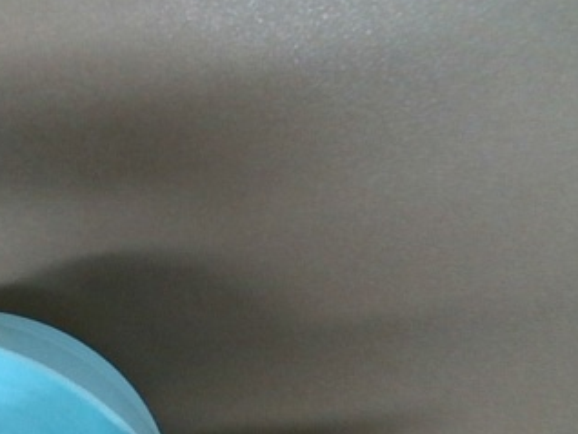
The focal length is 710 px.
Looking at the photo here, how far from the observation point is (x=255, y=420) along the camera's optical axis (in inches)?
7.25

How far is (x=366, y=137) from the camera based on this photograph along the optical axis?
17.1cm

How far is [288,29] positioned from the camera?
165 mm

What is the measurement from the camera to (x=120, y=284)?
0.174 m

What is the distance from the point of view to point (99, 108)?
164mm

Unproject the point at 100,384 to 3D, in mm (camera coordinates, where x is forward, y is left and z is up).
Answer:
(151, 42, -37)

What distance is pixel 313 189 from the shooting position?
0.172 m

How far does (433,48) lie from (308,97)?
30 mm

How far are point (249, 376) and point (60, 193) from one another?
0.221 ft

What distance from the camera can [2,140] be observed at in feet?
0.534

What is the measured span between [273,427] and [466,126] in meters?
0.089

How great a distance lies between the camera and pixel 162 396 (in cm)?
18.1

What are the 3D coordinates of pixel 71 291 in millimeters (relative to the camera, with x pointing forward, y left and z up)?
(173, 55, -19)

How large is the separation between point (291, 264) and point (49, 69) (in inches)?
2.92

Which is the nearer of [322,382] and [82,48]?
[82,48]

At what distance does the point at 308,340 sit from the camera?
0.180m

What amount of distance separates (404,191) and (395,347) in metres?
0.040

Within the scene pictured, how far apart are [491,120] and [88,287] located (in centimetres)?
10.5

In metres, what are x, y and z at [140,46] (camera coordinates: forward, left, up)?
(0.162, 0.034, 0.039)
